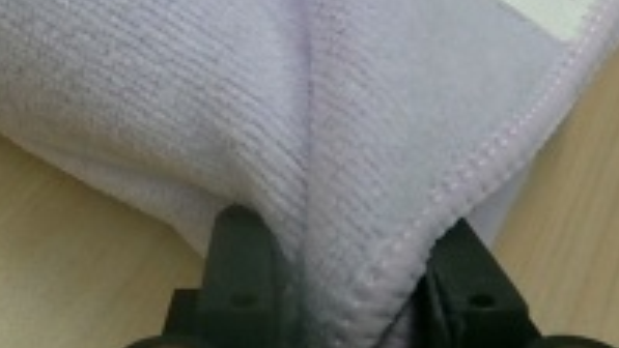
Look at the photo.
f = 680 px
Operator: Which of the spot at x=589, y=160 and the spot at x=399, y=284 is at the front, depth-wise? Format: JSON
Robot: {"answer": "spot at x=399, y=284"}
Operator: Please verify whether the lens is less than 20 centimeters from the spot at x=228, y=132. Format: JSON
Robot: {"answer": true}
Operator: Depth reading at the towel near x=234, y=26? Give it in cm. Format: JSON
Robot: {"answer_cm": 10.0}
